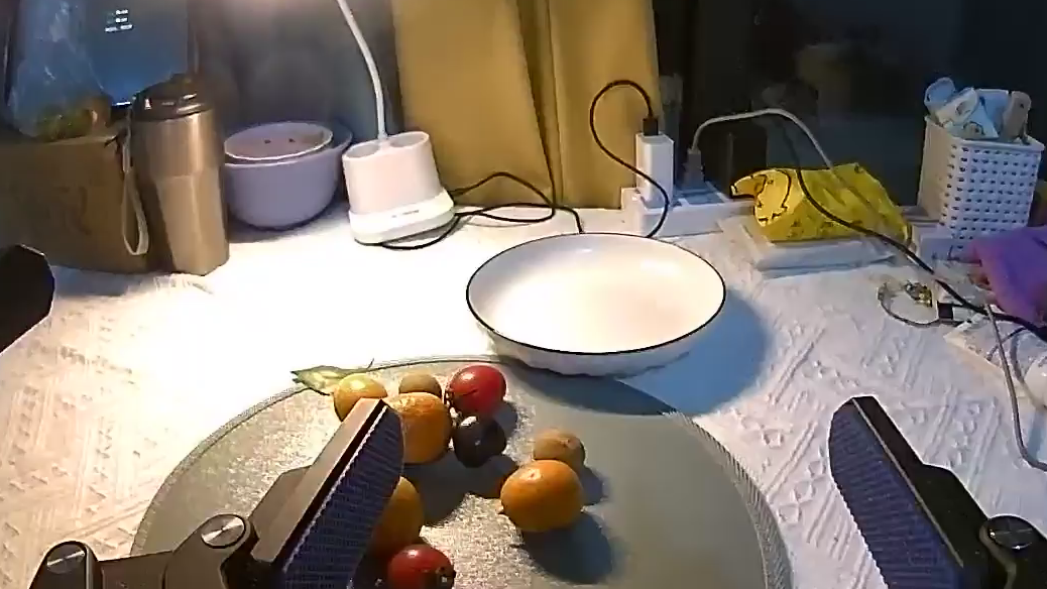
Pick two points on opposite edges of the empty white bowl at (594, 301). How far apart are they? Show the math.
Real size ≈ 17.2 cm
Opposite edges: (467, 306), (724, 302)
Size in the image = sqrt((724 - 467)^2 + (306 - 302)^2) = 257 px
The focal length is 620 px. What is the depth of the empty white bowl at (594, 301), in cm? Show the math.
Depth = focal length * real size / size in the image = 620 * 17.2 / 257 = 41.5 cm
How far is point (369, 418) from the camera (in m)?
0.100
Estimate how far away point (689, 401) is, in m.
0.354
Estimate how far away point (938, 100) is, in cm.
51.5
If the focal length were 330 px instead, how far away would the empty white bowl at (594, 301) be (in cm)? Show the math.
Depth = focal length * real size / size in the image = 330 * 17.2 / 257 = 22.1 cm
